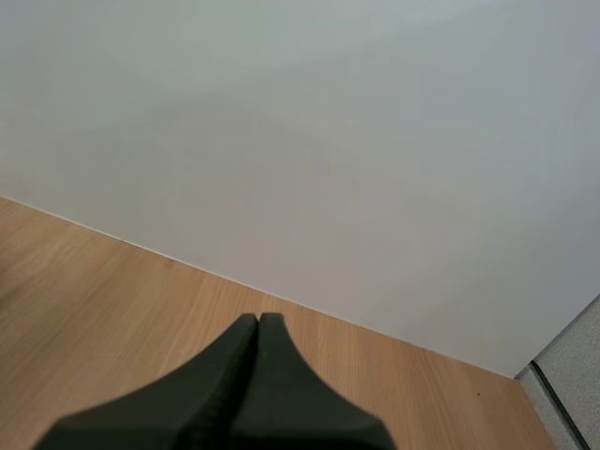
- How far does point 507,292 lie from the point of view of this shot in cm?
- roughly 48.4 cm
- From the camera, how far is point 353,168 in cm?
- roughly 41.6 cm
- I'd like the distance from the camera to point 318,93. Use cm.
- roughly 37.9 cm
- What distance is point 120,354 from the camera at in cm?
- roughly 34.9 cm
